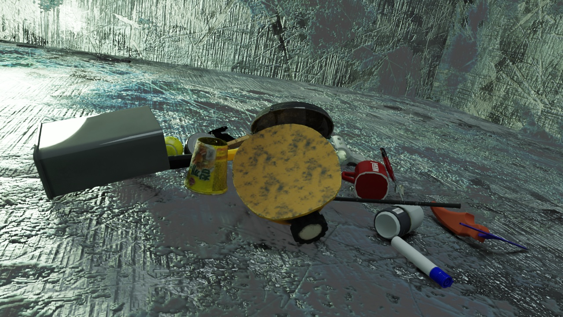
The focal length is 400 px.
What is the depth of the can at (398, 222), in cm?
85.1
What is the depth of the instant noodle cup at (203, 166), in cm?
88.7
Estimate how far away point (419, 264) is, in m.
0.729
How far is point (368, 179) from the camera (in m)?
0.989
